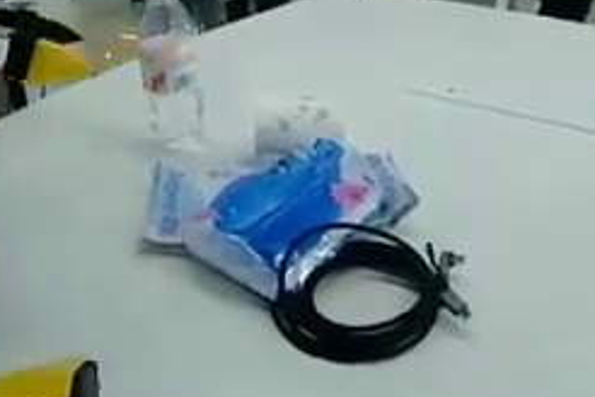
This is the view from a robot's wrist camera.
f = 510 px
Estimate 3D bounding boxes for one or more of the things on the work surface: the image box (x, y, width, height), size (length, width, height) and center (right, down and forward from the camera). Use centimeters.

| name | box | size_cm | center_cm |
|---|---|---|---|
| coiled black cable | [271, 223, 198, 143] | [11.6, 10.2, 1.6] | [4.8, 6.6, 32.8] |

